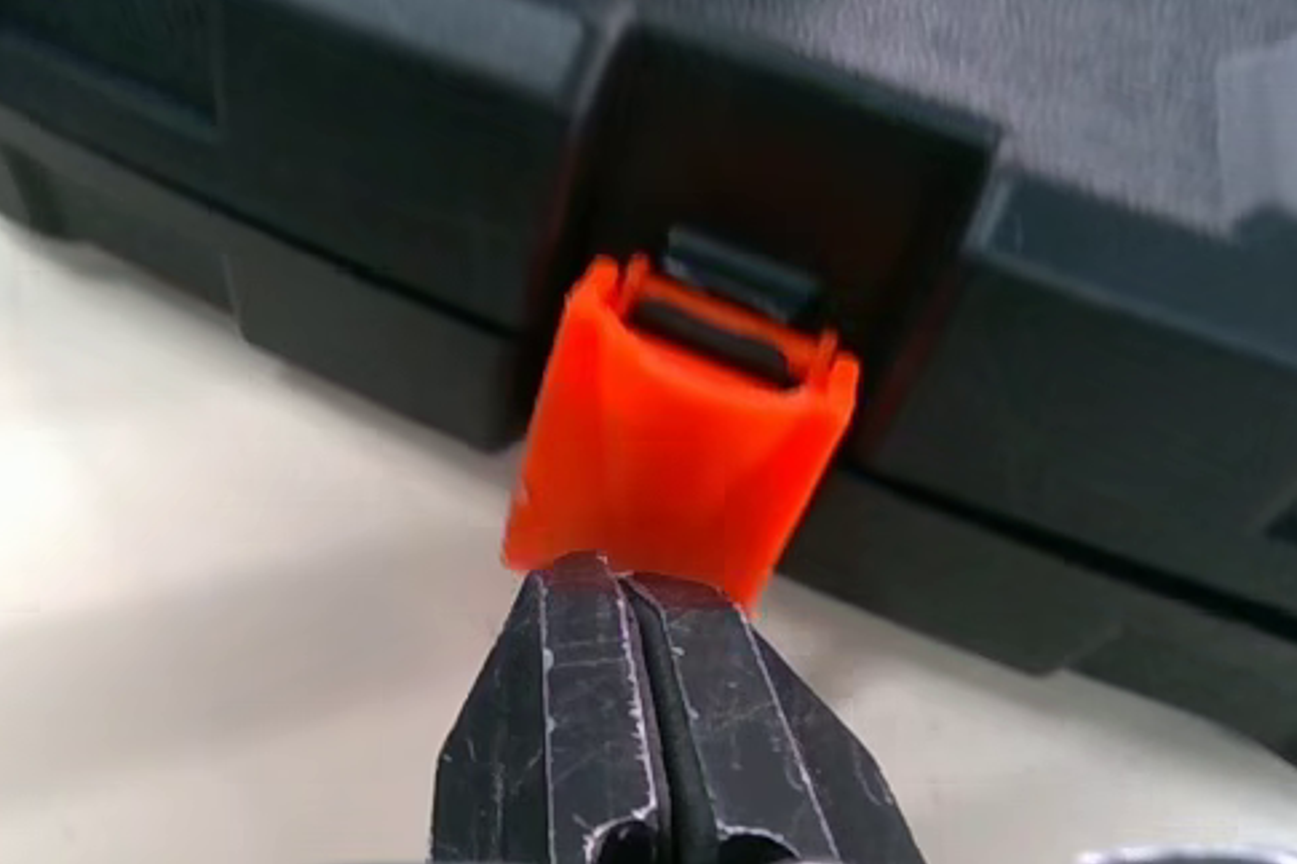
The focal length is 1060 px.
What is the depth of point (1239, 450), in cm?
9.3
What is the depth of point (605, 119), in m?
0.101
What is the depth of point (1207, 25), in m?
0.106
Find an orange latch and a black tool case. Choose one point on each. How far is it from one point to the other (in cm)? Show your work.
Orange latch: pixel (683, 437), depth: about 9.9 cm
Black tool case: pixel (1087, 250), depth: about 8.9 cm
Gap across the image: about 3.6 cm
Depth gap = 9.9 - 8.9 = 1.0 cm
Straight-line distance = sqrt(gap across the image^2 + depth gap^2) = sqrt(3.6^2 + 1.0^2) = 3.7 cm
